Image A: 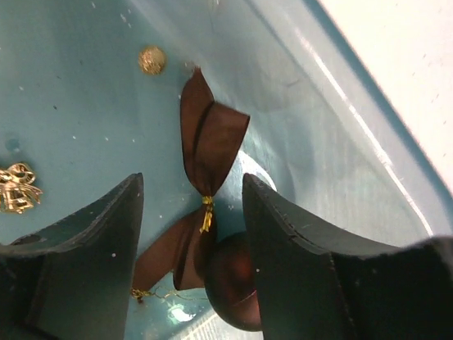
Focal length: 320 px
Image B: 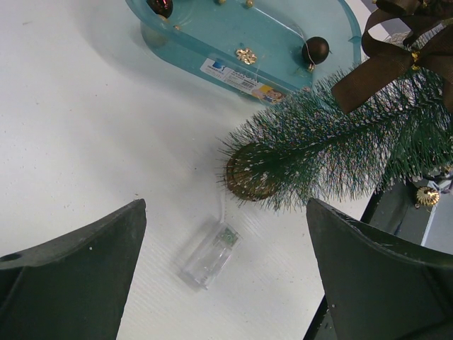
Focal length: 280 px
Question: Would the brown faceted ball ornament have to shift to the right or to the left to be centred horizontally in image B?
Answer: left

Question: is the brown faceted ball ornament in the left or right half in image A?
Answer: left

